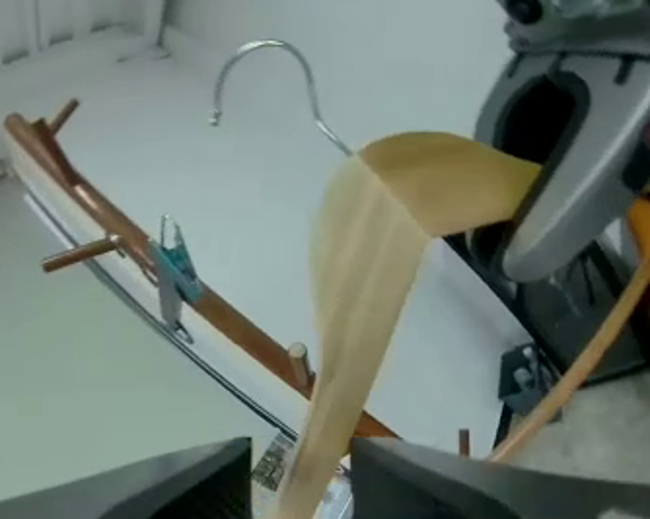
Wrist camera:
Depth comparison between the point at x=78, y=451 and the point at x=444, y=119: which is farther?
the point at x=444, y=119
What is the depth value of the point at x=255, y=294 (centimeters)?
94.5 cm
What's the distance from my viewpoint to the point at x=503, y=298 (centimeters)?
98.4 cm
